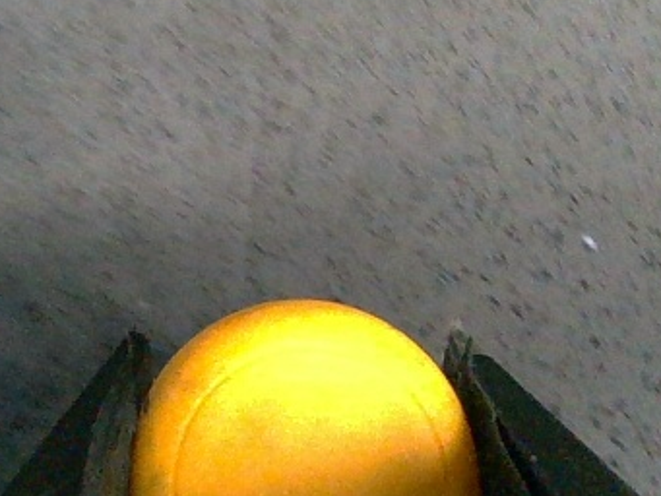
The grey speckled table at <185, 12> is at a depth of 239mm.
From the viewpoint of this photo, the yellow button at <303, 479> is 81mm away.
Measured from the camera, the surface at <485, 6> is 255mm away.
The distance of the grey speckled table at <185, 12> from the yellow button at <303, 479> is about 191mm.
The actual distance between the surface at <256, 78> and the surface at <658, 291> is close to 127mm.
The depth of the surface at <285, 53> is 238mm.
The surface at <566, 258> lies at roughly 223mm from the camera.
